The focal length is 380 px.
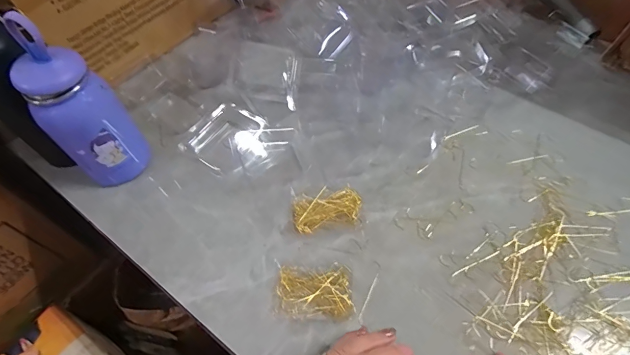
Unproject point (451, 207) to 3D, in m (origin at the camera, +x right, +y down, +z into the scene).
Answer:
(0.145, 0.032, 0.403)

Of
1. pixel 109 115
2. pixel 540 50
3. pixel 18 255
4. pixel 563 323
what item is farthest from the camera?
pixel 18 255

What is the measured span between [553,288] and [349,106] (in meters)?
0.297

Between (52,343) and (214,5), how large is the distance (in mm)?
605

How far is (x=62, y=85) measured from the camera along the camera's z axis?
13.43 inches

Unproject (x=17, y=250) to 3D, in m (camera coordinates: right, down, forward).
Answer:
(-0.476, 0.116, 0.607)

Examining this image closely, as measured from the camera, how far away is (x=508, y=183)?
416 mm

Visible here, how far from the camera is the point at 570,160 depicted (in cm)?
42.7

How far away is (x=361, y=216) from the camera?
15.78 inches

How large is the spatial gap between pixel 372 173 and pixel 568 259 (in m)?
0.209

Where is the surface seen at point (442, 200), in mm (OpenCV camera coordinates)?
(137, 25, 409)

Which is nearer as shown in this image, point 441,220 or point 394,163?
point 441,220

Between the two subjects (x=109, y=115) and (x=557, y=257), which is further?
(x=109, y=115)

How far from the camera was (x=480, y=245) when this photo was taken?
378 mm

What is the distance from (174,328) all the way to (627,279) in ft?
2.159

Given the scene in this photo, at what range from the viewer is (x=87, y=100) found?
367mm

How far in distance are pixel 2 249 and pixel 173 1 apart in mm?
461

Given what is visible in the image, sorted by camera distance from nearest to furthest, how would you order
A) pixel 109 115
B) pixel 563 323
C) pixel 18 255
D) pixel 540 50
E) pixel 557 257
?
pixel 563 323 → pixel 557 257 → pixel 109 115 → pixel 540 50 → pixel 18 255

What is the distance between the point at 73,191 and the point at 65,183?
0.063 feet

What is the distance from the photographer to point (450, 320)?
13.44 inches

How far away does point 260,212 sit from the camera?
41.9 cm

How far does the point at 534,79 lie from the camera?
0.492 m

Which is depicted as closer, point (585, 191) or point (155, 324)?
point (585, 191)
